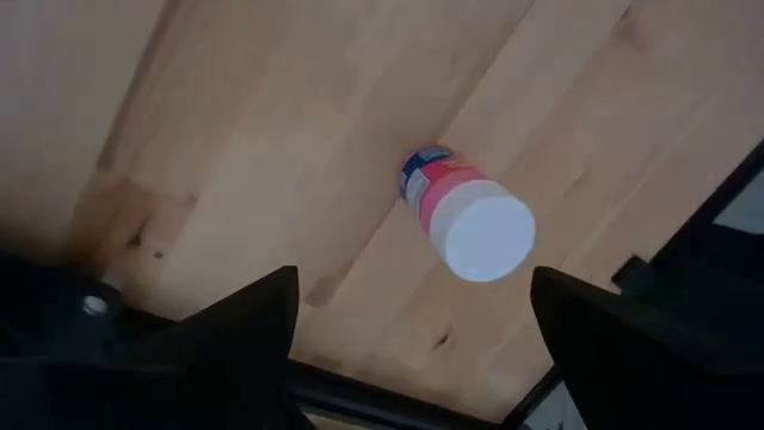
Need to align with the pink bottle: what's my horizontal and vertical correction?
right 0.022m, then up 0.006m
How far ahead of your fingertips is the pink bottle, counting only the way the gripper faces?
0.042m
